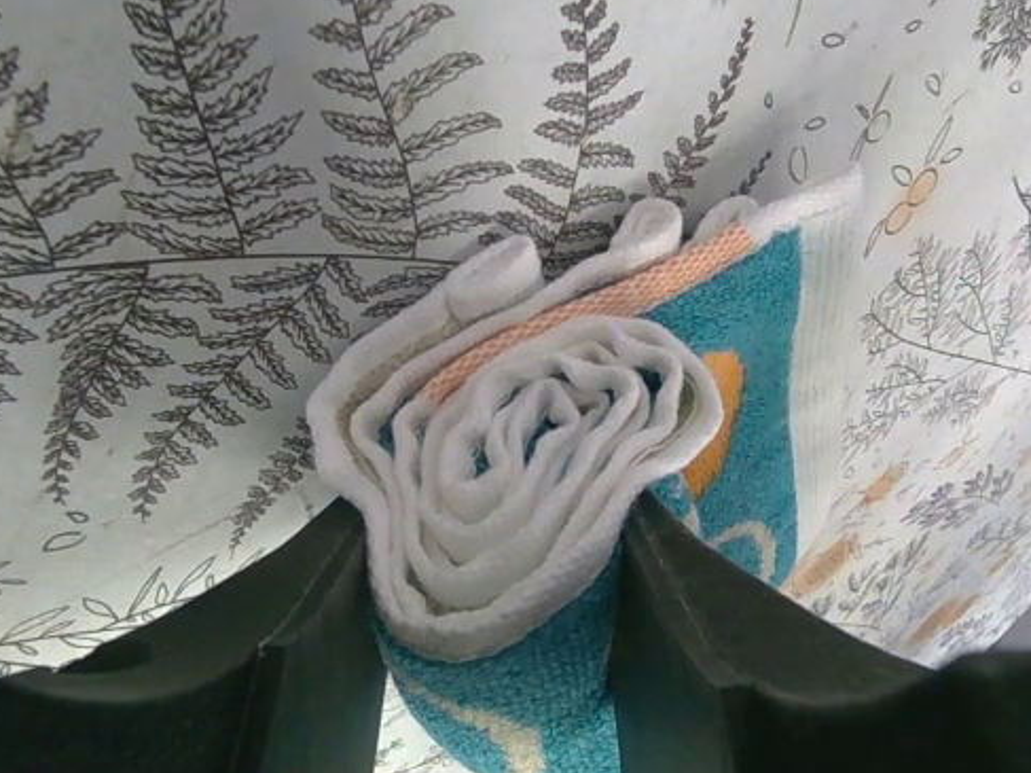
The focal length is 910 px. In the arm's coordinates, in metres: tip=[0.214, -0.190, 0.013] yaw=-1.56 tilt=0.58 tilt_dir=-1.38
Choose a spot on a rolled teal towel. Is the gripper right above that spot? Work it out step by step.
Rolled teal towel: pixel (523, 439)
Going straight down, the gripper lands at: (459, 435)
Error right in the image ≈ -0.003 m
Error up in the image ≈ 0.023 m
Image right, in the arm's axes = (cos(yaw), sin(yaw)) = (cos(-1.56), sin(-1.56)) = (0.011, -1.000)
Image up, in the arm's axes = (-sin(yaw), cos(yaw)) = (1.000, 0.011)
Move = error right × image right + error up × image up = -0.003 × (0.011, -1.000) + 0.023 × (1.000, 0.011) = (0.023, 0.003) m
Target = tip + move = (0.214, -0.190) + (0.023, 0.003) = (0.237, -0.187) m
Distance to move = √(0.023² + 0.003²) = 0.023 m
Lined up (within 0.02 m)? 0.023 ≥ 0.02, so no
